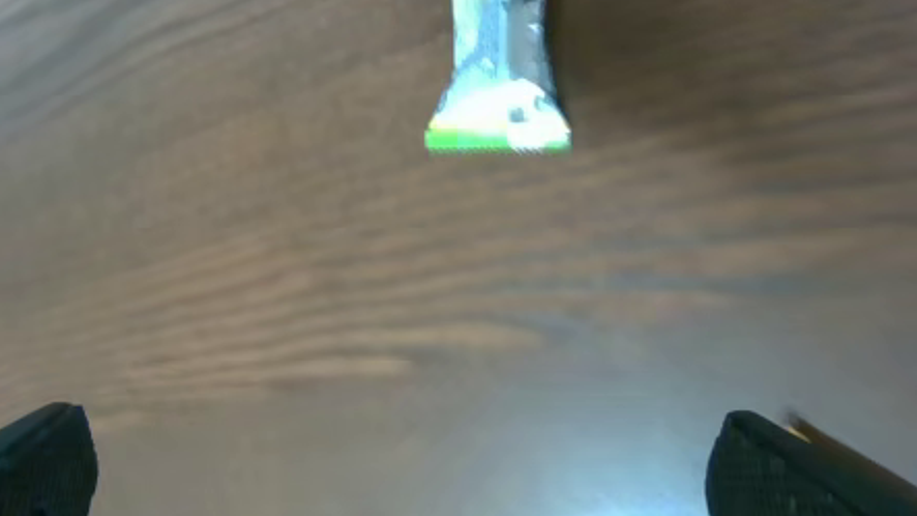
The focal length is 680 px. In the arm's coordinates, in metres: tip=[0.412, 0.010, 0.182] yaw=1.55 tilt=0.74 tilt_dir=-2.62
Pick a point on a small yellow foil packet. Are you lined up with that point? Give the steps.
Small yellow foil packet: pixel (499, 110)
Going straight down, the gripper lands at: (596, 359)
Error right in the picture ≈ -0.031 m
Error up in the picture ≈ 0.099 m
Picture right, in the arm's axes = (cos(yaw), sin(yaw)) = (cos(1.55), sin(1.55)) = (0.021, 1.000)
Picture up, in the arm's axes = (-sin(yaw), cos(yaw)) = (-1.000, 0.021)
Move = error right × picture right + error up × picture up = -0.031 × (0.021, 1.000) + 0.099 × (-1.000, 0.021) = (-0.100, -0.029) m
Goal = tip + move = (0.412, 0.010) + (-0.100, -0.029) = (0.312, -0.019) m
Length of the move = √((-0.100)² + (-0.029)²) = 0.104 m
Lined up (within 0.02 m)? 0.104 ≥ 0.02, so no
